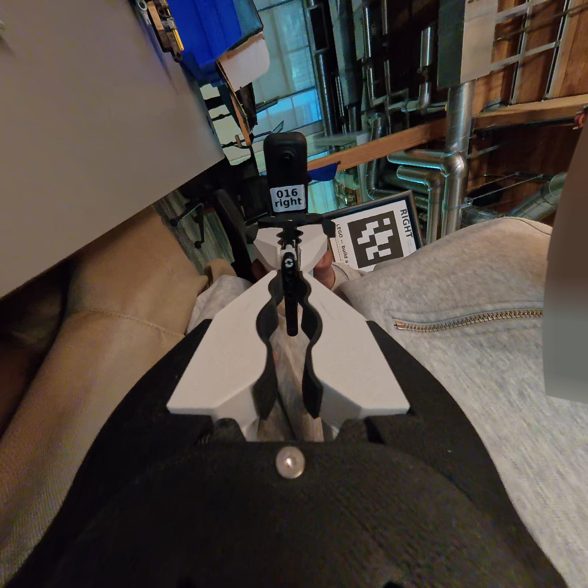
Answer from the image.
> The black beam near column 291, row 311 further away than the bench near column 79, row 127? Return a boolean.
true
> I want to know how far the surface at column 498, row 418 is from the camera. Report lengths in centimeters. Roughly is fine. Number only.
15
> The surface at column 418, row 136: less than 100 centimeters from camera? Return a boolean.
false
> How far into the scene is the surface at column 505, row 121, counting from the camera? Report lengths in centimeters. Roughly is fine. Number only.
220
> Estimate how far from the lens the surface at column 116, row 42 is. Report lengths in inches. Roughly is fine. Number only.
6
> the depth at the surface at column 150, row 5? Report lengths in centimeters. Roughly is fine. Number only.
24
